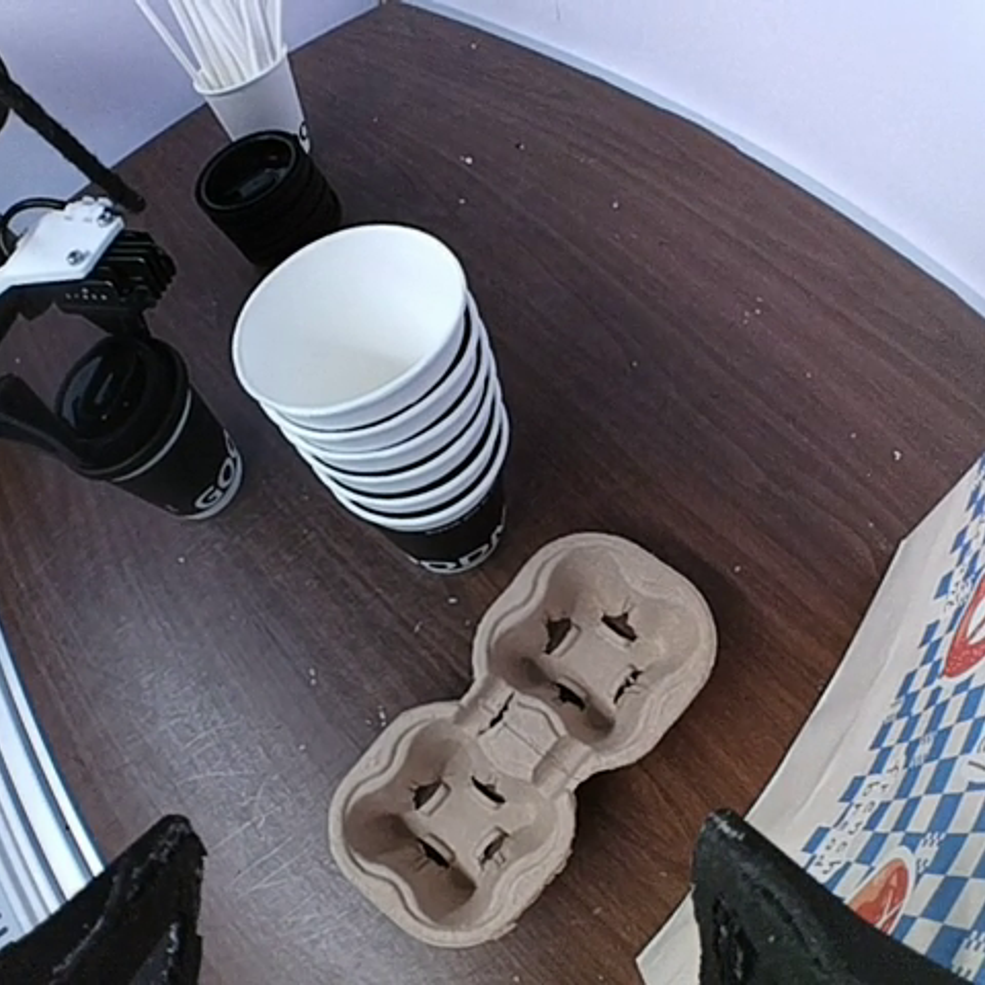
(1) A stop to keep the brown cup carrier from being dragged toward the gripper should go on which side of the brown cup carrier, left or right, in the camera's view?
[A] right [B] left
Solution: B
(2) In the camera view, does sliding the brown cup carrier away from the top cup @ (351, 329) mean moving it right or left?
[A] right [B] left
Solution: A
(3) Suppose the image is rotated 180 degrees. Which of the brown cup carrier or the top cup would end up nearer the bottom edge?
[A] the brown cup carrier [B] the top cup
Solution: B
